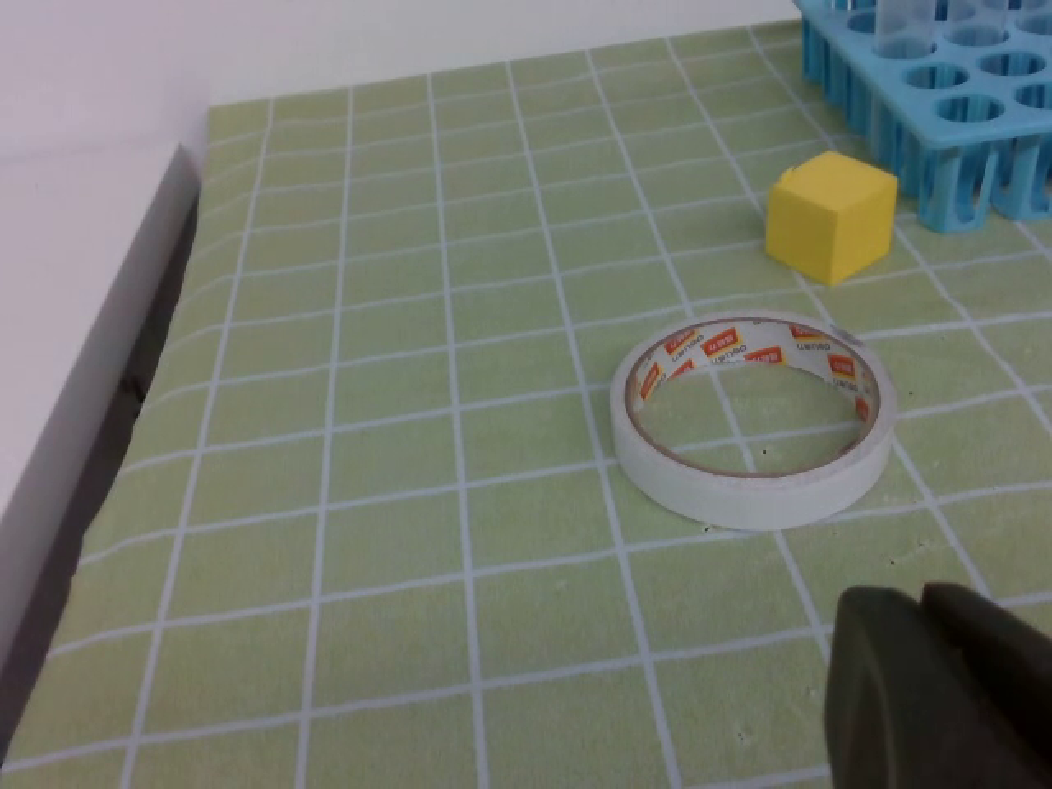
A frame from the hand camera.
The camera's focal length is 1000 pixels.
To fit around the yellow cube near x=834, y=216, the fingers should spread 5.3 cm.
